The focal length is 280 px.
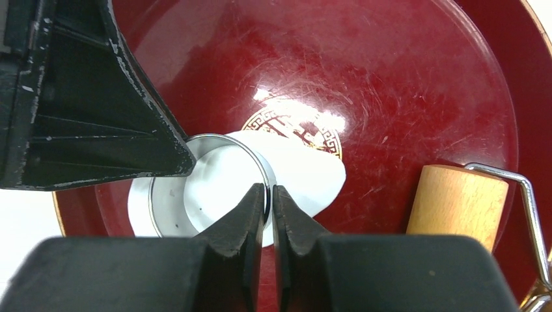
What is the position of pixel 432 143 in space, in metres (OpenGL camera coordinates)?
(0.101, 0.008, -0.179)

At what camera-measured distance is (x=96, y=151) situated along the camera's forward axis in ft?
0.420

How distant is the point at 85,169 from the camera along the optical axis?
0.413ft

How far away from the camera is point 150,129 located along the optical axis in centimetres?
13.6

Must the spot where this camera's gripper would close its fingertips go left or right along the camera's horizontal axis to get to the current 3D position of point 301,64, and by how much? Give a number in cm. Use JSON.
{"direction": "right", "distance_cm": 2.1}

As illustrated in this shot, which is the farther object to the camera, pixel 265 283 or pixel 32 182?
pixel 265 283

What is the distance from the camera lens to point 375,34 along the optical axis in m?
0.182

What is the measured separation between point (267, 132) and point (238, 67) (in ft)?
0.161

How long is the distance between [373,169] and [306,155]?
0.044m

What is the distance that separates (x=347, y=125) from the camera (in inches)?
7.29

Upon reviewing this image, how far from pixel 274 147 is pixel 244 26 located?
8.5cm

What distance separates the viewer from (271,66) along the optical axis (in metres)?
0.190

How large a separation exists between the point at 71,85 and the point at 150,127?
36 millimetres

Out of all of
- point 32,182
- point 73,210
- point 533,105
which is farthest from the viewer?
point 73,210

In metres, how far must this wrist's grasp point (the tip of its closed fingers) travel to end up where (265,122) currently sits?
0.058

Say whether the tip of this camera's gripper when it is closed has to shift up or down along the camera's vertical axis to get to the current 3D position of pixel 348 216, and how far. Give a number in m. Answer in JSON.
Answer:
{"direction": "down", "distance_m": 0.022}

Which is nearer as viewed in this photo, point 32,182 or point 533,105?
point 32,182

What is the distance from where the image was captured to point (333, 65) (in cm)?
18.5

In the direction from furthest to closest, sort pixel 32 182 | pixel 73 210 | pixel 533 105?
pixel 73 210 > pixel 533 105 > pixel 32 182

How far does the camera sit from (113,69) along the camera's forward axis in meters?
0.111

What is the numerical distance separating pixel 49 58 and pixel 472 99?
218 mm

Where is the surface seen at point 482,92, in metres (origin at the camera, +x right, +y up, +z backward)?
(0.130, 0.039, -0.174)

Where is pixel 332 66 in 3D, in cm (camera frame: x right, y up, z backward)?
(3.8, 5.9, -18.6)

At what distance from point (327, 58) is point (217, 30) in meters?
0.078

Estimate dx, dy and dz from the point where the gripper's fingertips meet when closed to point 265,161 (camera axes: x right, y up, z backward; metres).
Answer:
(-0.003, 0.014, -0.037)

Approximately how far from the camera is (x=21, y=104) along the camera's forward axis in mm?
91
